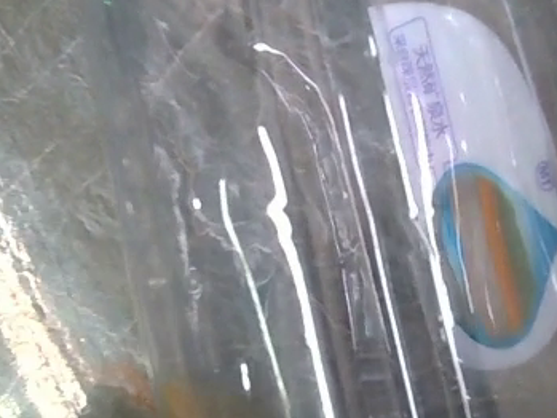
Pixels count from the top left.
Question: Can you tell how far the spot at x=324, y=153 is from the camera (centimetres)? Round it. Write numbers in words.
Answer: Eleven centimetres.

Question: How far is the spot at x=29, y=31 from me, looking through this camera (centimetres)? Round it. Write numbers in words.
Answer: Twelve centimetres.

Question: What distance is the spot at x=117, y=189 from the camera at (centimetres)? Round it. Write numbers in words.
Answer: Eleven centimetres.

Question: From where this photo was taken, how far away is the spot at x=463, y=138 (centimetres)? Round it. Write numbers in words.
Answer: Ten centimetres.

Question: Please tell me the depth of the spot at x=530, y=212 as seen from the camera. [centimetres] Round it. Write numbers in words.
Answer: Ten centimetres.

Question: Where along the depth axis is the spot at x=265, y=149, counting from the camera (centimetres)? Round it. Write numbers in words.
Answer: Eleven centimetres.

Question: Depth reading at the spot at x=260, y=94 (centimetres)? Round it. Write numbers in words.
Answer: Eleven centimetres.

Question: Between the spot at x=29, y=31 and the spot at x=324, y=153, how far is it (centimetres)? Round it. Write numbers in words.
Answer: Six centimetres.

